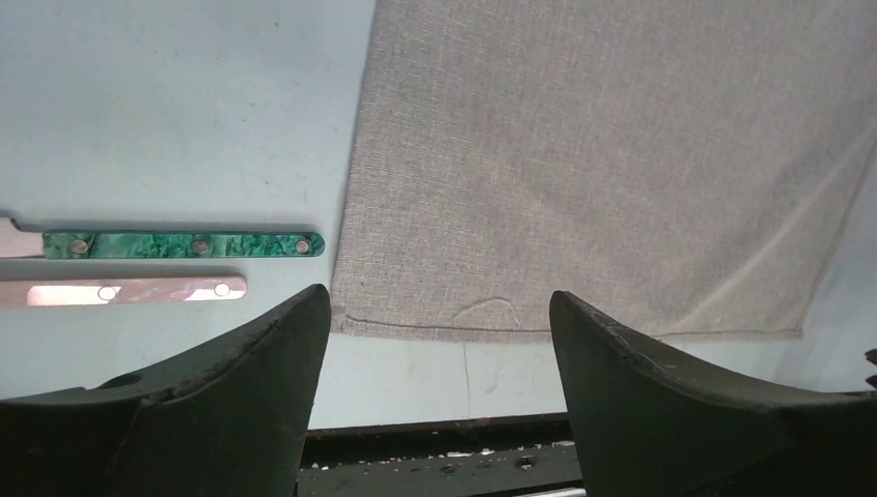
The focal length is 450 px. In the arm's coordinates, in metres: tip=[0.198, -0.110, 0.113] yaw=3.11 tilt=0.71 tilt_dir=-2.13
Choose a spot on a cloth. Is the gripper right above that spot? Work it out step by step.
Cloth: at (613, 147)
Where the gripper would land: (360, 233)
Offset right in the image ≈ 0.174 m
Offset up in the image ≈ 0.041 m
Image right, in the arm's axes = (cos(yaw), sin(yaw)) = (cos(3.11), sin(3.11)) = (-1.000, 0.032)
Image up, in the arm's axes = (-sin(yaw), cos(yaw)) = (-0.032, -1.000)
Move = offset right · image right + offset up · image up = 0.174 · (-1.000, 0.032) + 0.041 · (-0.032, -1.000) = (-0.175, -0.035) m
Goal = tip + move = (0.198, -0.110) + (-0.175, -0.035) = (0.023, -0.145) m
Distance to move = √((-0.175)² + (-0.035)²) = 0.178 m
Lined up (within 0.02 m)? 0.178 ≥ 0.02, so no
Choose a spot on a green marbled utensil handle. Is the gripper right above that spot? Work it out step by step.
Green marbled utensil handle: at (65, 245)
Where the gripper would land: (360, 233)
Offset right in the image ≈ -0.128 m
Offset up in the image ≈ 0.009 m (measured parallel to the ground, though from here the point appears below the landing spot)
Image right, in the arm's axes = (cos(yaw), sin(yaw)) = (cos(3.11), sin(3.11)) = (-1.000, 0.032)
Image up, in the arm's axes = (-sin(yaw), cos(yaw)) = (-0.032, -1.000)
Move = offset right · image right + offset up · image up = -0.128 · (-1.000, 0.032) + 0.009 · (-0.032, -1.000) = (0.128, -0.013) m
Goal = tip + move = (0.198, -0.110) + (0.128, -0.013) = (0.326, -0.123) m
Distance to move = √(0.128² + (-0.013)²) = 0.129 m
Lined up (within 0.02 m)? 0.129 ≥ 0.02, so no
